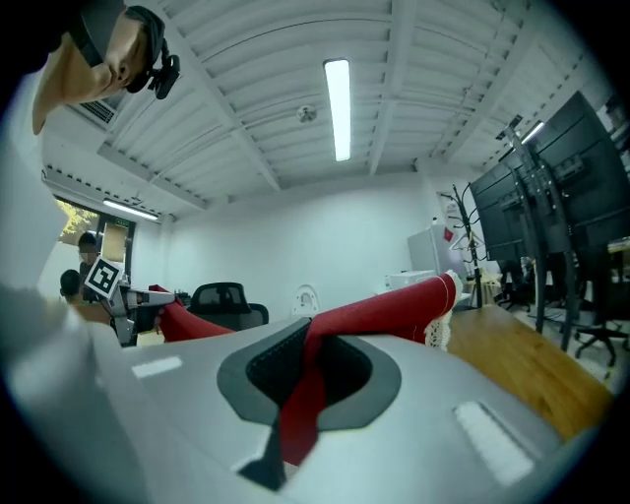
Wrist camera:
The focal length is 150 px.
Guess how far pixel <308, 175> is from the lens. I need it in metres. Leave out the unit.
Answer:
2.56
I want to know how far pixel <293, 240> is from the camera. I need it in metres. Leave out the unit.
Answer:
2.37
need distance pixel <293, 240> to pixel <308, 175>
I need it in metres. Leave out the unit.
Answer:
1.23
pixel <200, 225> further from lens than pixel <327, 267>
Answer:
yep
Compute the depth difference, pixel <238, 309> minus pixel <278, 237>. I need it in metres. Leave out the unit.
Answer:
-1.69
